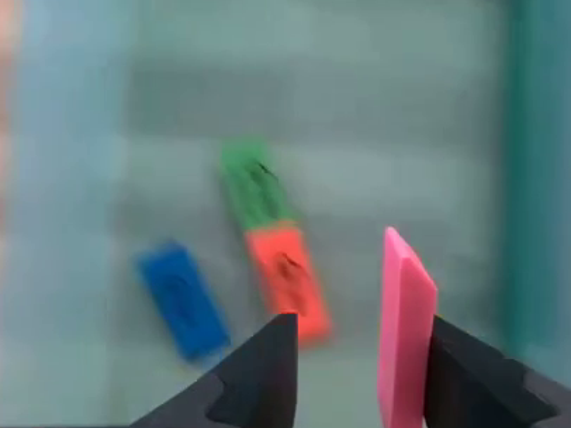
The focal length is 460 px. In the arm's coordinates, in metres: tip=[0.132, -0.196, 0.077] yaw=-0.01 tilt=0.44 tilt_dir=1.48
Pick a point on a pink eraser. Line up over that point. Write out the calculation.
Pink eraser: at (405, 344)
Where the gripper would land: (363, 331)
Offset right in the picture: about 0.006 m
Offset up in the picture: about -0.001 m
Picture right, in the arm's axes = (cos(yaw), sin(yaw)) = (cos(-0.01), sin(-0.01)) = (1.000, -0.010)
Picture up, in the arm's axes = (-sin(yaw), cos(yaw)) = (0.010, 1.000)
Move = offset right * picture right + offset up * picture up = 0.006 * (1.000, -0.010) + (-0.001) * (0.010, 1.000) = (0.006, -0.001) m
Goal = tip + move = (0.132, -0.196) + (0.006, -0.001) = (0.138, -0.197) m
Length of the move = sqrt(0.006^2 + (-0.001)^2) = 0.006 m
Lined up already (within 0.02 m)? 0.006 < 0.02, so yes
